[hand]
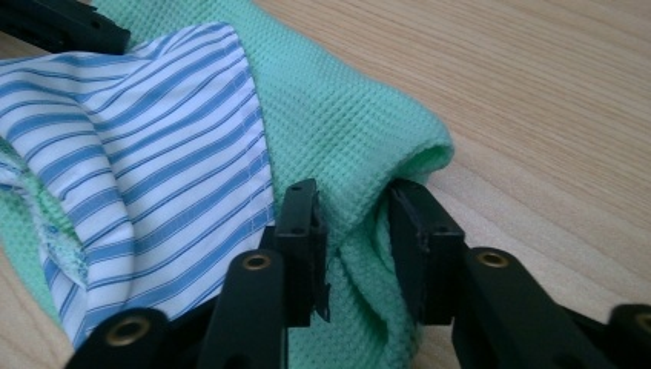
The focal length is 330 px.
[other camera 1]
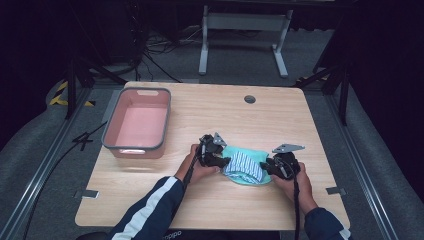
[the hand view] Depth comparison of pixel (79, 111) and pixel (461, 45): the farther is pixel (461, 45).
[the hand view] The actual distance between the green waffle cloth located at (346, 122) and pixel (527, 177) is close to 3 inches.
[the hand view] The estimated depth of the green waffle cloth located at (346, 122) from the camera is 4 inches.
